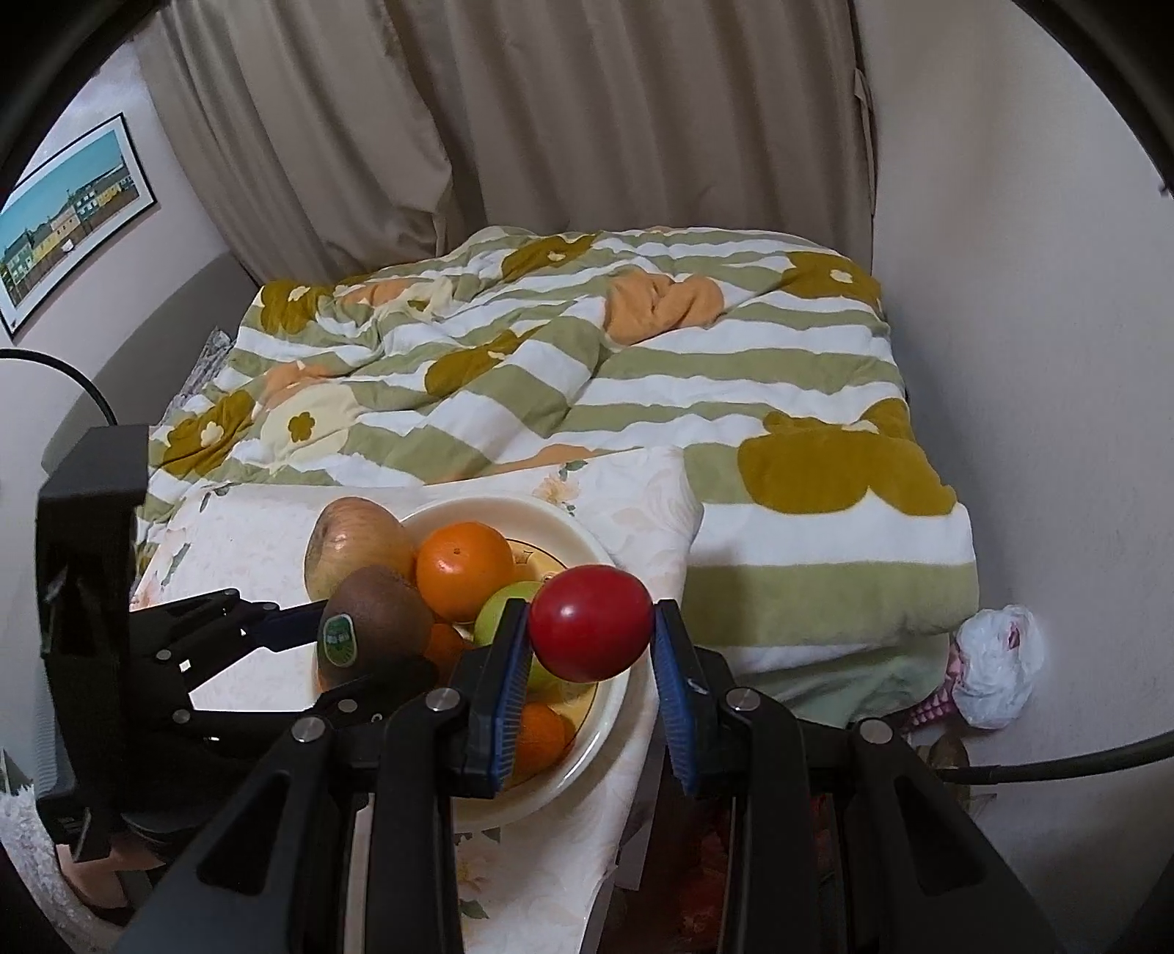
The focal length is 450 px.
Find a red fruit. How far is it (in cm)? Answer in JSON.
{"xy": [592, 622], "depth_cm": 10.3}
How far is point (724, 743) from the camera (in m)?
0.07
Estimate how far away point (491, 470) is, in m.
0.57
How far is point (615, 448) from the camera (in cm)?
52.4
